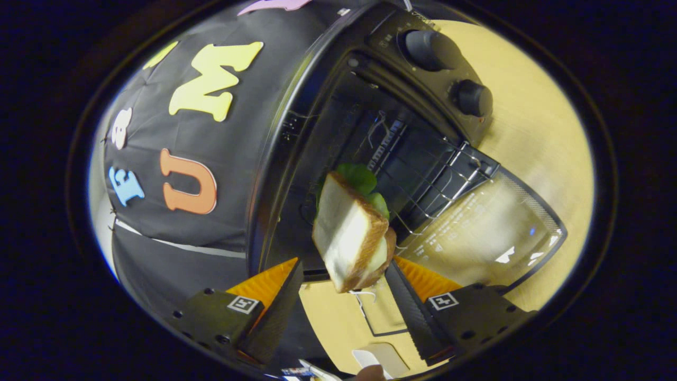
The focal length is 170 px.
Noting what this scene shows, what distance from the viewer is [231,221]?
2.097 ft

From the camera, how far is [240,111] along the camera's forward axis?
42.0cm

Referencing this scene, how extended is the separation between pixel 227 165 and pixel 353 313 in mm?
648

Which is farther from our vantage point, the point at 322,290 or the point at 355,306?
the point at 322,290

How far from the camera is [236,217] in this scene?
0.638 m

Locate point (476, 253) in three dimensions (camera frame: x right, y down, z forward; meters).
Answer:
(0.156, 0.082, 0.140)

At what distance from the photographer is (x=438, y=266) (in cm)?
17.7

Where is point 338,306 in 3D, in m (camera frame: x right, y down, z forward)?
(-0.011, 0.312, 0.320)

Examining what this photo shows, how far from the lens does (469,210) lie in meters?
0.163

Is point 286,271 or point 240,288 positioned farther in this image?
point 286,271

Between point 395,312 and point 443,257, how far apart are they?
14.2cm

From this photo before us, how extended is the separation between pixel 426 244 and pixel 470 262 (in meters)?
0.073

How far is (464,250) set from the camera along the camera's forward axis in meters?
0.155

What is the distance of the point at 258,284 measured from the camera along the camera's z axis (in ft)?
0.300

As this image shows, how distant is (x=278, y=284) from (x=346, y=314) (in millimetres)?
316

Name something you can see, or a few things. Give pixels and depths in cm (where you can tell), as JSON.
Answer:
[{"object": "table", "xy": [534, 132]}, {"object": "dark outlined rectangle", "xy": [384, 317], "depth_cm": 21.5}, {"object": "black toaster oven", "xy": [381, 79]}]

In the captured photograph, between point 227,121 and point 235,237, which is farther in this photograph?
point 235,237

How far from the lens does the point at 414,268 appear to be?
4.59 inches
